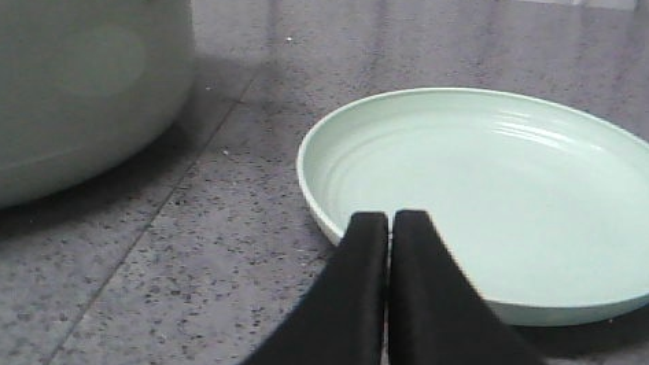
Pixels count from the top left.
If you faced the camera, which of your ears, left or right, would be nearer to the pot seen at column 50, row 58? right
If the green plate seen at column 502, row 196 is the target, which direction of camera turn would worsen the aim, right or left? left
